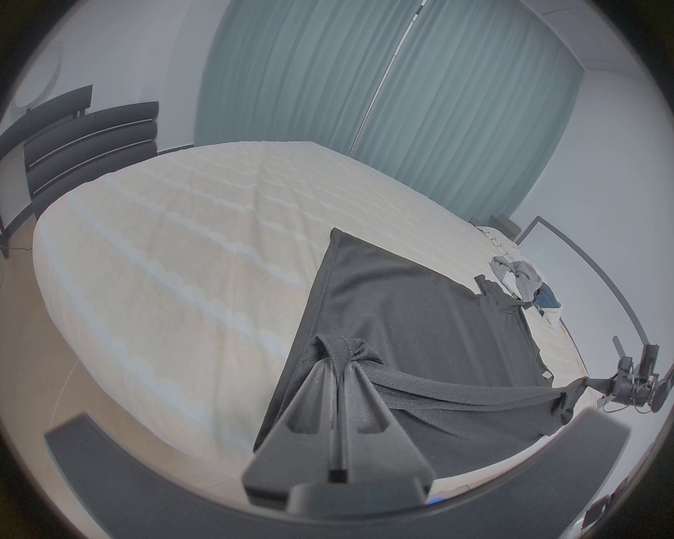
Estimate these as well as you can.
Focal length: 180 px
closer one? the point at (x=409, y=395) / the point at (x=200, y=371) -> point at (x=200, y=371)
which is nearer, the point at (x=192, y=399) or the point at (x=313, y=159) -> point at (x=192, y=399)
Camera-wise, the point at (x=387, y=346) or the point at (x=399, y=279), which is closer? -> point at (x=387, y=346)
how far away is the point at (x=264, y=231) from the camera in this shot
[millimeters] No need to be exact. Just the number. -> 239
